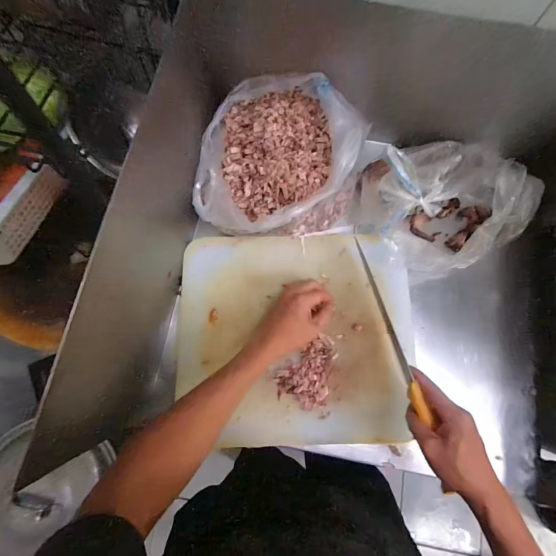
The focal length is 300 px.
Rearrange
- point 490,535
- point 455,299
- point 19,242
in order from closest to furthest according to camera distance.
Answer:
1. point 490,535
2. point 19,242
3. point 455,299

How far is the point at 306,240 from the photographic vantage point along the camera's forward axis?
1.776 ft

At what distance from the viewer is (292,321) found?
17.44 inches

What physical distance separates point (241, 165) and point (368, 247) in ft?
0.84

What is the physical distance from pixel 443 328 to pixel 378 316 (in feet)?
0.41

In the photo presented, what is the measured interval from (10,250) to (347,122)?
523 mm

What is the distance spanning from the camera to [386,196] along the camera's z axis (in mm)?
472

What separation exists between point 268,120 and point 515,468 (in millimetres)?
699

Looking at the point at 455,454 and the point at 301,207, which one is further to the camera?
the point at 301,207

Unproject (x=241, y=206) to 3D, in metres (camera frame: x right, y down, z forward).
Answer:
(-0.063, -0.126, 0.524)

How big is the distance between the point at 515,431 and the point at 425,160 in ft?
1.58

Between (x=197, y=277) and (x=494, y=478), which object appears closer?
(x=494, y=478)

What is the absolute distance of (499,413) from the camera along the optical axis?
0.50 meters

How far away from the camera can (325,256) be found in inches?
21.09

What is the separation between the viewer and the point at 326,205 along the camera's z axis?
541mm

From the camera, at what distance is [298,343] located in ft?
1.49

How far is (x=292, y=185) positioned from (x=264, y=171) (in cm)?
5.0

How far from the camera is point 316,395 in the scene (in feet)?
1.57

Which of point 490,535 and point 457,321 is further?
point 457,321

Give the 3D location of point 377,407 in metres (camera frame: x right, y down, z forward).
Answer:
(0.161, 0.208, 0.483)

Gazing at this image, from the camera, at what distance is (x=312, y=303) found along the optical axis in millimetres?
456

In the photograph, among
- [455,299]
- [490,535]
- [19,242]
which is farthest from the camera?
[455,299]

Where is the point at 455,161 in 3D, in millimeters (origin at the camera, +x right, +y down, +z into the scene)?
(290, -191, 482)
